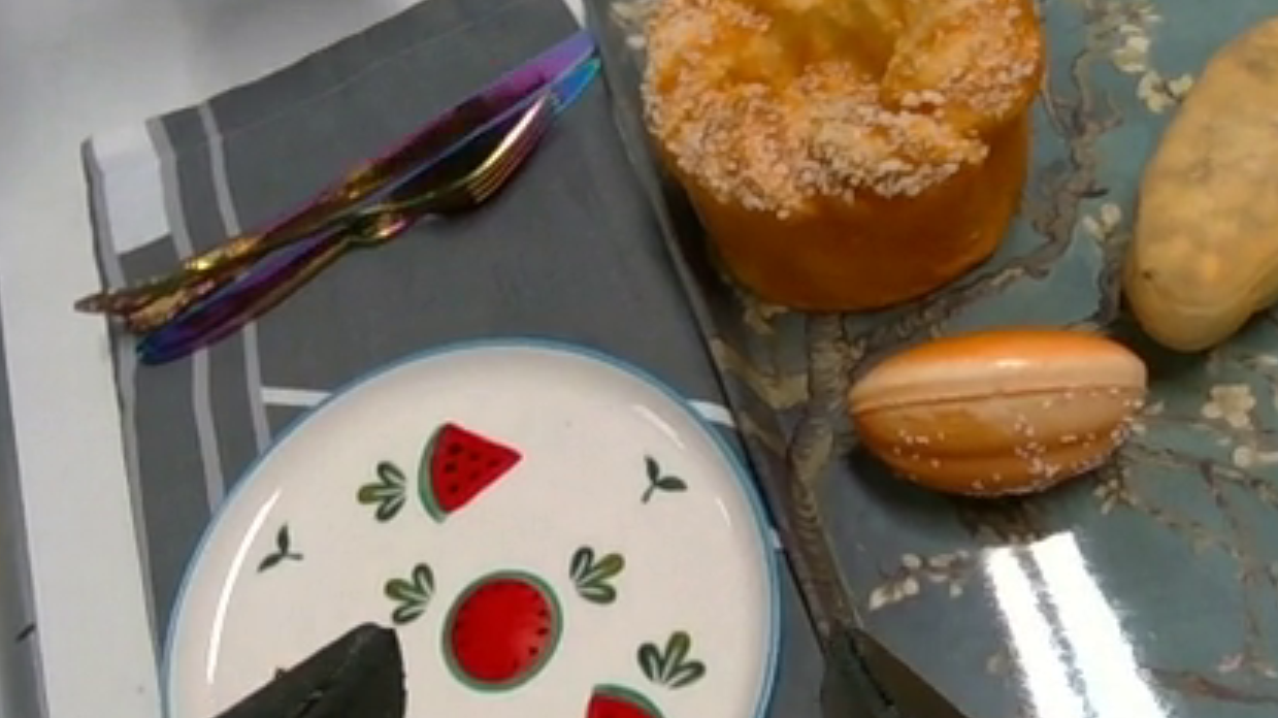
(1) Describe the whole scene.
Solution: A white plate with a blue rim and watermelon designs sits on a gray striped cloth, with shiny multicolored cutlery above it. To the right, several bread-like items rest on a blue-green surface decorated with branches and blossoms. Dark gripper tips show at the bottom edge.
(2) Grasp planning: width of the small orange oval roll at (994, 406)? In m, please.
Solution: 0.047 metres
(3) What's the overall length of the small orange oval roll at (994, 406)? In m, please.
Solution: 0.081 metres
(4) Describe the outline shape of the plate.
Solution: The plate is round.
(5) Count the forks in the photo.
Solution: One fork
